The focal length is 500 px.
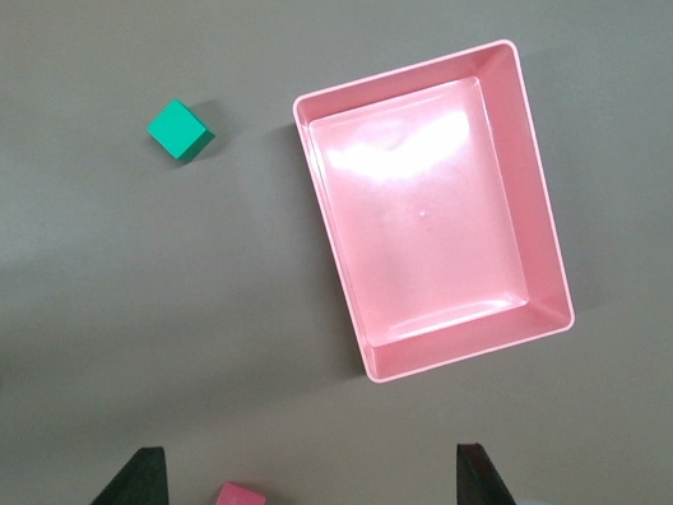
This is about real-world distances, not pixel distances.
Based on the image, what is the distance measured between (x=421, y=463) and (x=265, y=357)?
259 millimetres

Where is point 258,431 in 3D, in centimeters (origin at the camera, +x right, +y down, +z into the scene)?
(-10.5, 24.1, 65.3)

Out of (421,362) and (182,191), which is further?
(182,191)

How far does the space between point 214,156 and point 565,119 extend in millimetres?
438

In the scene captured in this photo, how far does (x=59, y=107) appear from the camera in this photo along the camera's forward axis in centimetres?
60.5

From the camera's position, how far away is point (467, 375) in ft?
2.128

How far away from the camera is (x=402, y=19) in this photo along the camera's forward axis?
59.9cm

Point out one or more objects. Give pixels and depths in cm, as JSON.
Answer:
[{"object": "pink plastic bin", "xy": [431, 207], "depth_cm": 62.4}]

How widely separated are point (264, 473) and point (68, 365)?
0.296 meters

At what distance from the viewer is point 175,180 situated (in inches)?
24.29

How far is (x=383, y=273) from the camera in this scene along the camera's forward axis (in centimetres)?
63.2

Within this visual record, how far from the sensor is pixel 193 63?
0.602 meters

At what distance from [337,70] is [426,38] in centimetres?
11.4

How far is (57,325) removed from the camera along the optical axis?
24.95 inches

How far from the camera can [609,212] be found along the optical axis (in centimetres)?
62.7

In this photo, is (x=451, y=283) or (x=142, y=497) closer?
(x=142, y=497)

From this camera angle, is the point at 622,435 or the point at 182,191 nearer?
the point at 182,191

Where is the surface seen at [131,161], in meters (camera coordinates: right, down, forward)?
(-0.252, -0.112, 0.614)
